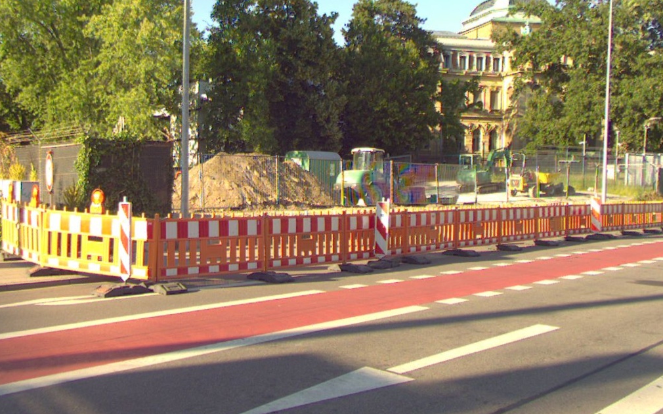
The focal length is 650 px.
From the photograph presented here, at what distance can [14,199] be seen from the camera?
10.9 meters

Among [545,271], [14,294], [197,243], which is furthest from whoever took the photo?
[197,243]

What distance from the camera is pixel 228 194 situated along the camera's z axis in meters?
23.2

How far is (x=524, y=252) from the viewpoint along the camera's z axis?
53.2ft

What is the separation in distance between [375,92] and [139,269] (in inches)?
1746

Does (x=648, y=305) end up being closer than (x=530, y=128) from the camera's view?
Yes

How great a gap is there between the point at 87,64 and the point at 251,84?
11.8 m

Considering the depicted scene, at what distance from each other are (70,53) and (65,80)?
2.44 metres

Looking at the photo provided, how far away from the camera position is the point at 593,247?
17901mm

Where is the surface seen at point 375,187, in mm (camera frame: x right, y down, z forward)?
(1917, -840, 30764)

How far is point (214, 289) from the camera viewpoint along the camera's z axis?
31.4 feet

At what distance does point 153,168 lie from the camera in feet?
53.1

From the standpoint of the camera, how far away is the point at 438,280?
36.4 ft

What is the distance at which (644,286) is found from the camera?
11.0 metres

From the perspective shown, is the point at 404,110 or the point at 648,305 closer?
the point at 648,305

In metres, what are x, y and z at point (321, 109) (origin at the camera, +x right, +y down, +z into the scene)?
(-0.86, -7.20, 50.27)

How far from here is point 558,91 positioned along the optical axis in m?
83.4

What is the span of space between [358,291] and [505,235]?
9.30m

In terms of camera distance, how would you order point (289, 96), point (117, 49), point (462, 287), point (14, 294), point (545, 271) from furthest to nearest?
point (289, 96), point (117, 49), point (545, 271), point (462, 287), point (14, 294)

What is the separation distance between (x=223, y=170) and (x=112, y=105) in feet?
54.4

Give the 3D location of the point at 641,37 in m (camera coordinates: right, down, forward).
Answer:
(29.66, -16.03, 69.69)

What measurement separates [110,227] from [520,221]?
1229cm

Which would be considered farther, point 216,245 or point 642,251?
point 642,251
